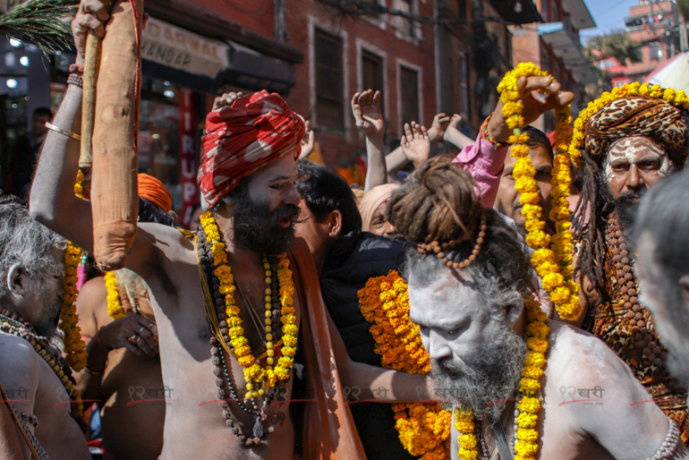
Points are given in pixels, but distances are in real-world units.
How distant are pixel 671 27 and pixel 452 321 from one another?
969mm

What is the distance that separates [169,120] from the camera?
35.6 ft

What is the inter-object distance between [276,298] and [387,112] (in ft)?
45.8

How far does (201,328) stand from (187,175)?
28.5 feet

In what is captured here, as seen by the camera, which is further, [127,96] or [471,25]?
[471,25]

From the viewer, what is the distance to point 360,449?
2718 millimetres

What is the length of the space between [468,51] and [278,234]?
19876 mm

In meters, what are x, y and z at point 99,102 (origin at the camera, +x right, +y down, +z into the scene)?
(-0.66, -0.34, 2.03)

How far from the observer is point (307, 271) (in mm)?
2889

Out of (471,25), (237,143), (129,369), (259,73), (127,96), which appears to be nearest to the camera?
(127,96)

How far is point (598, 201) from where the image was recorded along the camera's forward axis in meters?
3.00

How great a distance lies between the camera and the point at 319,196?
10.7 ft

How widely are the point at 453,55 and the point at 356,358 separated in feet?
58.2

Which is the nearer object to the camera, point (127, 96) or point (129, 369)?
point (127, 96)

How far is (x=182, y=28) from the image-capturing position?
10.3m

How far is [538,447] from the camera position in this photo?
2.16m

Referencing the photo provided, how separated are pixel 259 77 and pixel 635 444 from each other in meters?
10.1

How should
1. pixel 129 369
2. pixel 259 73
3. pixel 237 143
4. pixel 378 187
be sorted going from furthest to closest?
pixel 259 73 → pixel 378 187 → pixel 129 369 → pixel 237 143

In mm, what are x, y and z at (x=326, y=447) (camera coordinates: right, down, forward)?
(-67, 797, 2719)

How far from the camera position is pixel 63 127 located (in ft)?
7.12

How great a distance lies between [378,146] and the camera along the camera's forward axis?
13.9 feet

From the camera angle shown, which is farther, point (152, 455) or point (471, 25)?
point (471, 25)

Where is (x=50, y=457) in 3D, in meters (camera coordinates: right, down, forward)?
(-1.02, 0.79, 2.60)
